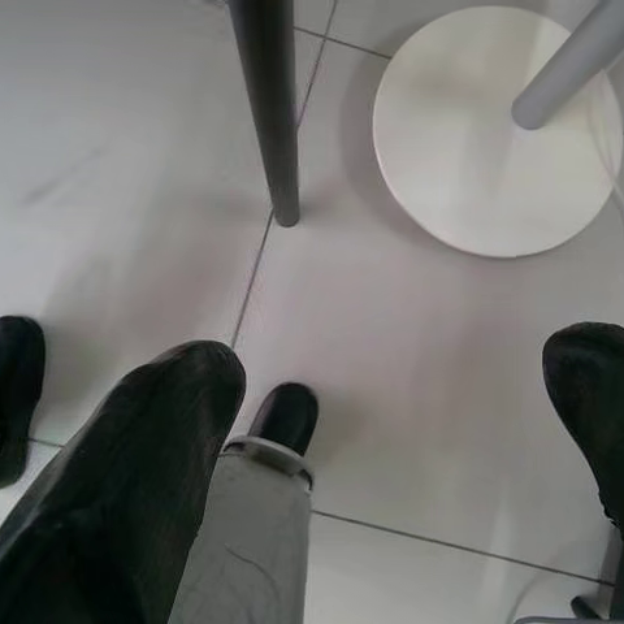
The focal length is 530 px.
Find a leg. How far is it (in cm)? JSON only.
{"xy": [611, 26], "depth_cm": 44.9}
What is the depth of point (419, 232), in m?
0.680
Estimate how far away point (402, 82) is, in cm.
64.9
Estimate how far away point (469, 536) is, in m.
0.653
